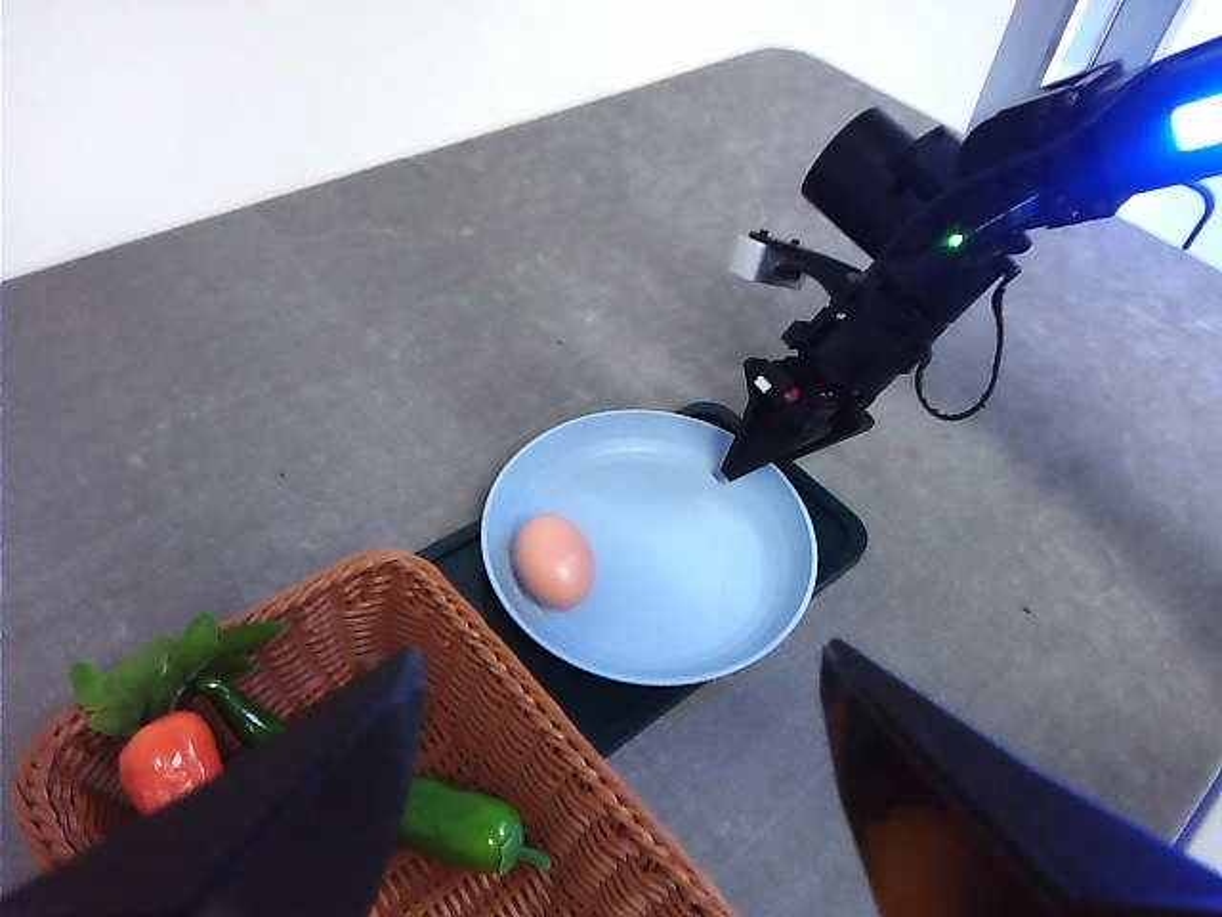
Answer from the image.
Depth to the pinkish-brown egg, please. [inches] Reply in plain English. From the lens, the pinkish-brown egg is about 19.7 inches away.
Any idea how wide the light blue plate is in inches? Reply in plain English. The width across the light blue plate works out to 8.2 inches.
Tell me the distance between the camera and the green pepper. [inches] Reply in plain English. Seen from the camera, the green pepper lies at a depth of 15.0 inches.
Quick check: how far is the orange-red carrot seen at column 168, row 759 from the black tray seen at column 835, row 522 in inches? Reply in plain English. Straight-line distance, the orange-red carrot to the black tray: 16.0 inches.
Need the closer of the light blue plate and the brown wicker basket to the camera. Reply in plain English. For the light blue plate versus the brown wicker basket, closer to the camera is the brown wicker basket.
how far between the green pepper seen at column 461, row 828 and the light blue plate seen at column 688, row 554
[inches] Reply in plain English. From the green pepper to the light blue plate it is 8.9 inches.
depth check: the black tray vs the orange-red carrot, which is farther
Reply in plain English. From the camera's viewpoint, the farther of the black tray and the orange-red carrot is the black tray.
